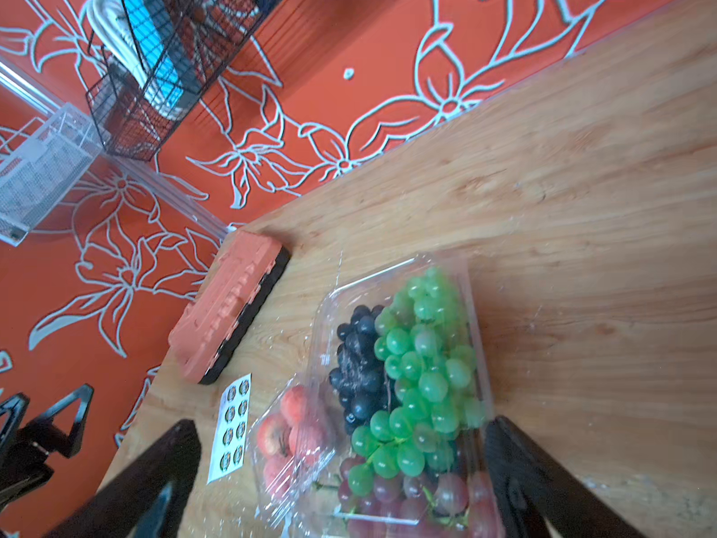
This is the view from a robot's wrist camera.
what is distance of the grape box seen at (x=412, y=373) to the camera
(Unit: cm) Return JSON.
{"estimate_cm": 21.8}
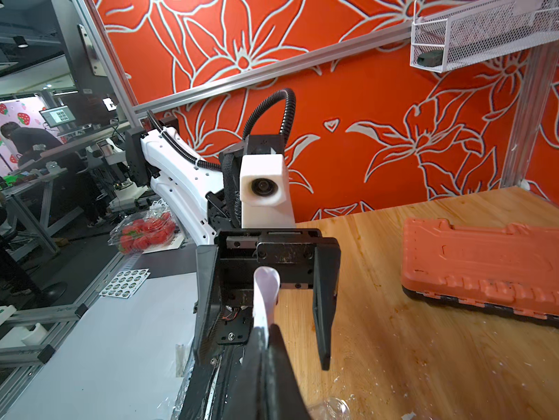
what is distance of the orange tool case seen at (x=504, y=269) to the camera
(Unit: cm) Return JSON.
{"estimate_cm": 42.4}
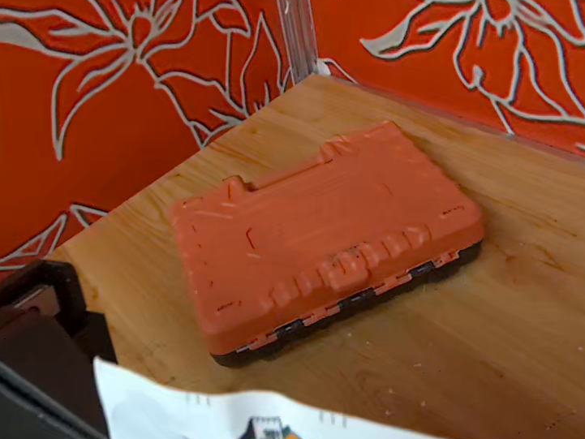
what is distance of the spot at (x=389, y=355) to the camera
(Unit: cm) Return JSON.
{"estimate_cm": 46.5}
